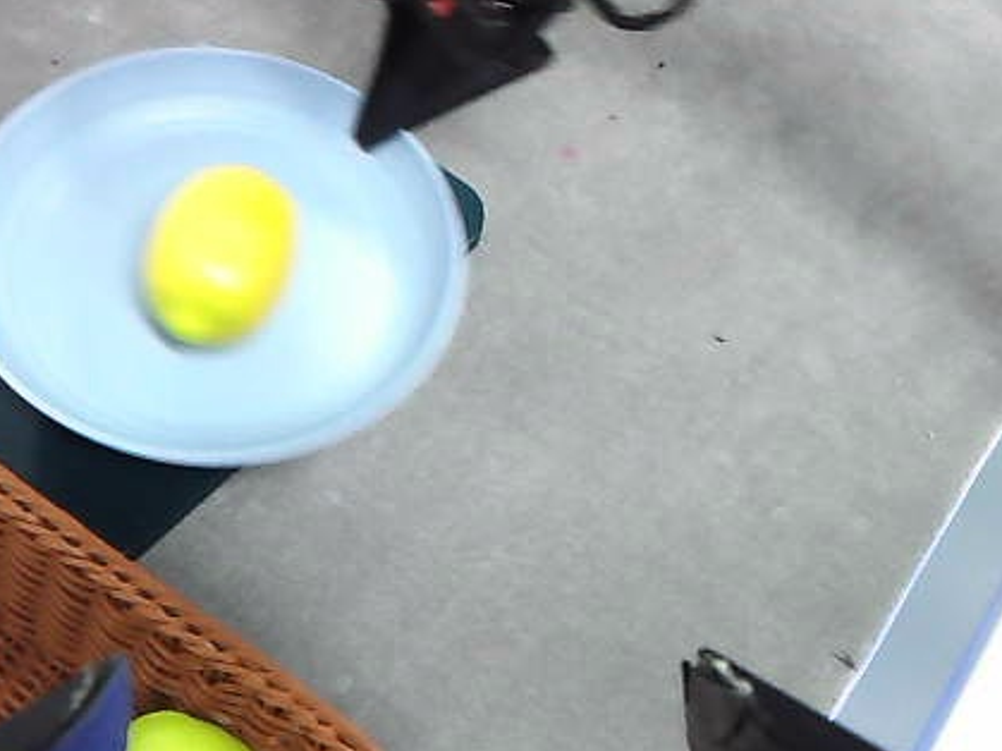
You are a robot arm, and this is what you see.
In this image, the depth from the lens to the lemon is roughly 45.6 cm.
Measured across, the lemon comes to 6.1 cm.
